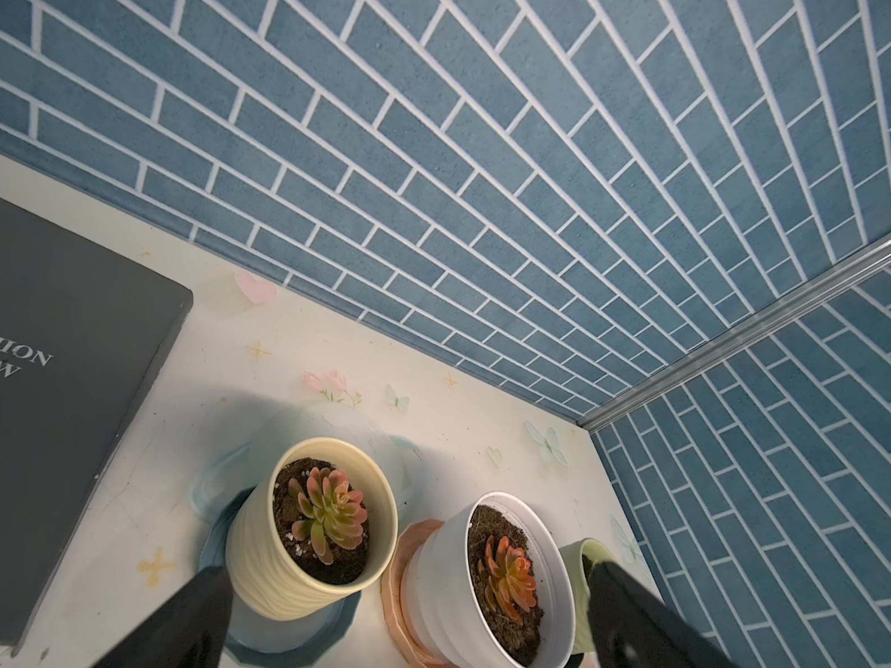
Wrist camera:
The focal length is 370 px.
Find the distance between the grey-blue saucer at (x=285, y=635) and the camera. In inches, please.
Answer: 11.4
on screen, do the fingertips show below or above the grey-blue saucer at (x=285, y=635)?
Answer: above
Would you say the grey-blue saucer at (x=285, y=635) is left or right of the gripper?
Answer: left
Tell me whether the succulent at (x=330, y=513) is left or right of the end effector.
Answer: left
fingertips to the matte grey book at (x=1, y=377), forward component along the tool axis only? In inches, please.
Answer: 6.0
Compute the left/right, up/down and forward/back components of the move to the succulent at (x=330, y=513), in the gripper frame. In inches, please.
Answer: left 2.3, down 5.0, forward 5.0
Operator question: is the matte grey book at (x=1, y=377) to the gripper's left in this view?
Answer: yes
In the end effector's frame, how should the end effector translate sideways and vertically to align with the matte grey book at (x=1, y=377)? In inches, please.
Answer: left 10.7, down 1.4
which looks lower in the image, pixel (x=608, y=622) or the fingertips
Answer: pixel (x=608, y=622)
